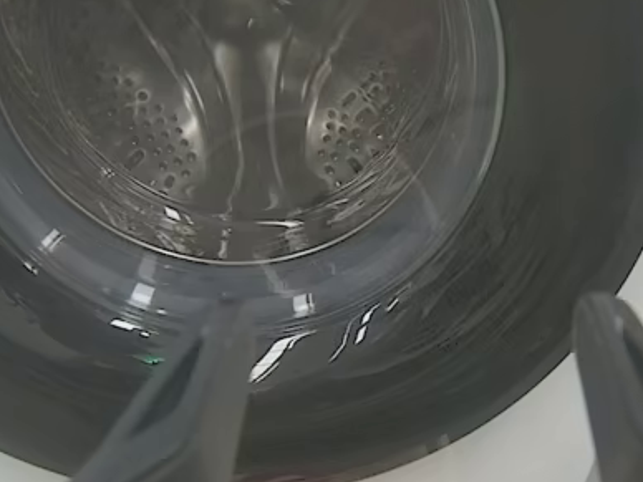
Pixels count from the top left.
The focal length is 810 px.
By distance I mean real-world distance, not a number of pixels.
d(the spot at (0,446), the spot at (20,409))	3.0 cm
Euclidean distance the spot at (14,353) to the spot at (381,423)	21.6 cm
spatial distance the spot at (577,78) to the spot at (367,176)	15.2 cm
